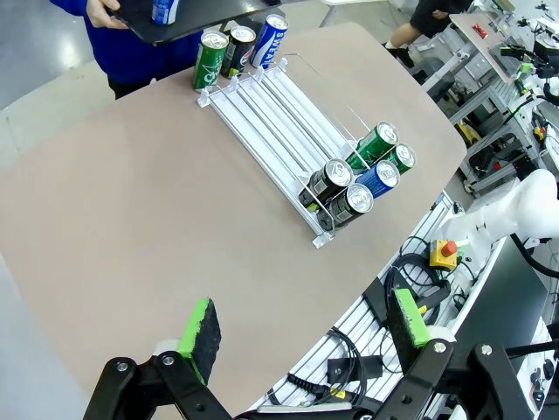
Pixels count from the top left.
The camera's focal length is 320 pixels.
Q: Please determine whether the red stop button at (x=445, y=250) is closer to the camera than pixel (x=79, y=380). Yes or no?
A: No
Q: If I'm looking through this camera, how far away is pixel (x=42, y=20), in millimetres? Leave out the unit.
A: 1431
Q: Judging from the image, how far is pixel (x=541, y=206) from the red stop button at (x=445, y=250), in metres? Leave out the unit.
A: 0.304
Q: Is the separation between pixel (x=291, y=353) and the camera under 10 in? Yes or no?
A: No
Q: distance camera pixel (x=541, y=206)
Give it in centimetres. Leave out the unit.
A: 58.2
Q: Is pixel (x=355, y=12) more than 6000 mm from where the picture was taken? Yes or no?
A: No
